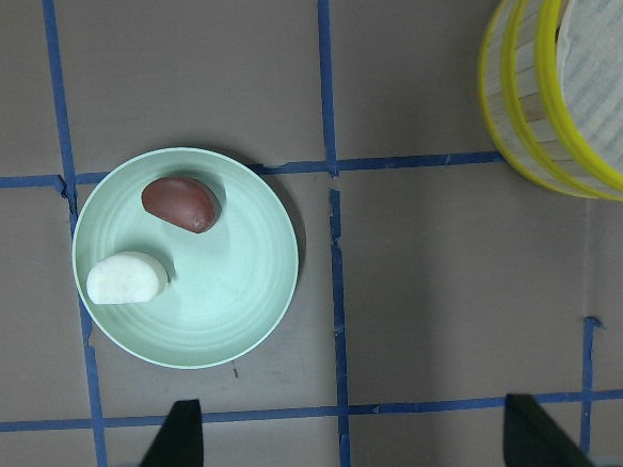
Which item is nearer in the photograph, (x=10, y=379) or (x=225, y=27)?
(x=225, y=27)

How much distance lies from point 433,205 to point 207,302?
0.765ft

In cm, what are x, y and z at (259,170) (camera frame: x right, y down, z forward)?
(-4.8, -5.9, 45.7)

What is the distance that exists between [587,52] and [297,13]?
237 millimetres

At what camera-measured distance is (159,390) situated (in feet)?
1.60

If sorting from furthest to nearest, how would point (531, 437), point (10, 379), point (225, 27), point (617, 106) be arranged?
point (10, 379)
point (225, 27)
point (617, 106)
point (531, 437)

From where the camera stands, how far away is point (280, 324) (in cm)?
47.9

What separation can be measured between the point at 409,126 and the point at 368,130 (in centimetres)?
3.7

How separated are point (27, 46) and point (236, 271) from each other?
0.901 feet

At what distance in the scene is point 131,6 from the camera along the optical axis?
435 mm

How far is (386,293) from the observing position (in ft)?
1.56

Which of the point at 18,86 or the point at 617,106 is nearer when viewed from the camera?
the point at 617,106

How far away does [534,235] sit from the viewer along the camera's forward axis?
1.533ft

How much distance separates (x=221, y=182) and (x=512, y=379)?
0.34 m

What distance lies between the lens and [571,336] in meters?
0.48

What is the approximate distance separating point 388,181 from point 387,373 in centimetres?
18.9

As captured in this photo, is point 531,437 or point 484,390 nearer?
point 531,437

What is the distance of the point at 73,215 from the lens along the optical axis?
46.2cm

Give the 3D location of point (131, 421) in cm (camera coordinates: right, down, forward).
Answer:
(-17.9, 18.8, 49.2)

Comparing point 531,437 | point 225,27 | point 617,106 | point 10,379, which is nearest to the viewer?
point 531,437

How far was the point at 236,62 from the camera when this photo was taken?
0.44 meters

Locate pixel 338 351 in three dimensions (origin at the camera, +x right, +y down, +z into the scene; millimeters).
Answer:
(27, 115, 483)

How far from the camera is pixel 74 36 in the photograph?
1.438ft
